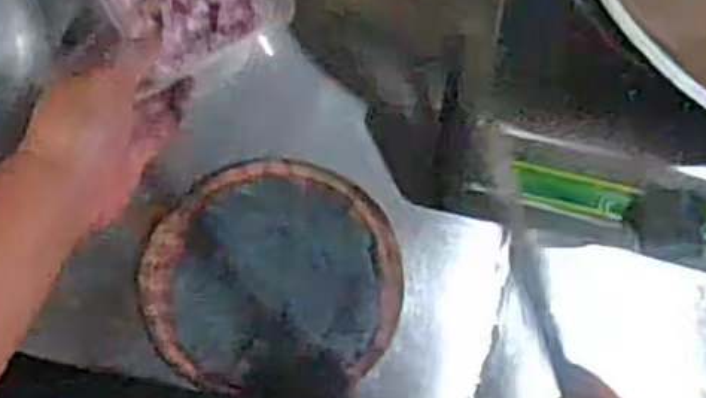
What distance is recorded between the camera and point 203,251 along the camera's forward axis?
2.192 feet

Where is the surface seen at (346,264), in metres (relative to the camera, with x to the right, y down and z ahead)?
(-0.006, 0.047, 0.686)

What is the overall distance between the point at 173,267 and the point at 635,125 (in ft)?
1.09

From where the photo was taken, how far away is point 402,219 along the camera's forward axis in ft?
2.30

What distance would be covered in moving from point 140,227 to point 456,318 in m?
0.24

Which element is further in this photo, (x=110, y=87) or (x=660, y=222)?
(x=660, y=222)

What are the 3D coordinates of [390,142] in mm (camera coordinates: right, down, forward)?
(27, -42, 703)

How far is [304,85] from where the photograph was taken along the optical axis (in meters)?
0.70

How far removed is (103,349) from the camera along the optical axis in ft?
2.12

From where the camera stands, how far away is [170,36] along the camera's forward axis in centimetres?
67.5

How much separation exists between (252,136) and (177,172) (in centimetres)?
6.1

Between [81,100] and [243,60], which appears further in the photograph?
[243,60]

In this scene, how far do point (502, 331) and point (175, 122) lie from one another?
0.934 ft

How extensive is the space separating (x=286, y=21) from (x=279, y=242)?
160 millimetres

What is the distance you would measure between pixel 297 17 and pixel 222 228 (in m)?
0.16

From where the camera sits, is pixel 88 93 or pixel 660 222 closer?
pixel 88 93

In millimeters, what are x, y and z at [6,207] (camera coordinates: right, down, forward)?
(-170, 4, 455)

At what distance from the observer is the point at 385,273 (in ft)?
2.27

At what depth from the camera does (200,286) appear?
2.188 ft

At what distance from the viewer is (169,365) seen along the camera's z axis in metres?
0.66

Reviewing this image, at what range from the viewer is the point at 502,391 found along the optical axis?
27.88 inches
